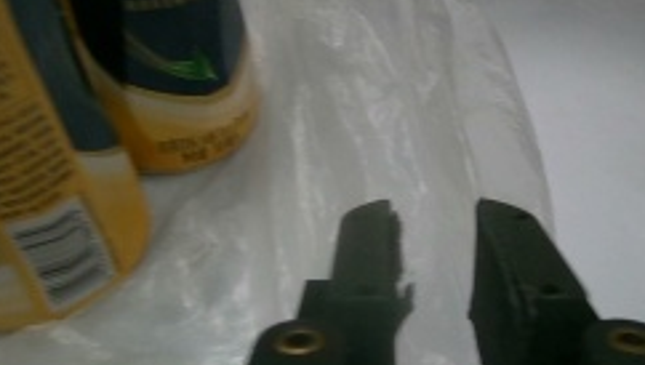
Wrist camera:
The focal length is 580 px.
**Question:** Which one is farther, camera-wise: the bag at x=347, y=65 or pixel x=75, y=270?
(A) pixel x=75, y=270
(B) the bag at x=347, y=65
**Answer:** B

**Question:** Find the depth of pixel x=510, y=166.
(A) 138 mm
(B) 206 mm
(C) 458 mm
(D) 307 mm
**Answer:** B

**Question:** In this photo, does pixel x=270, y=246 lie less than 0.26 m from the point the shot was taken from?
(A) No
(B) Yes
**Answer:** B

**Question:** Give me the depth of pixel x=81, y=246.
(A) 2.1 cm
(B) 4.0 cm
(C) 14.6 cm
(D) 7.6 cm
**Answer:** C

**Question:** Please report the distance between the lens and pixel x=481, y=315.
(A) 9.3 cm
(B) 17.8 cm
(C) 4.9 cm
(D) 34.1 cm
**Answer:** A

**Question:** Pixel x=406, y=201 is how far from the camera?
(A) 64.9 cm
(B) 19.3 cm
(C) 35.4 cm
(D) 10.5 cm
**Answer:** B

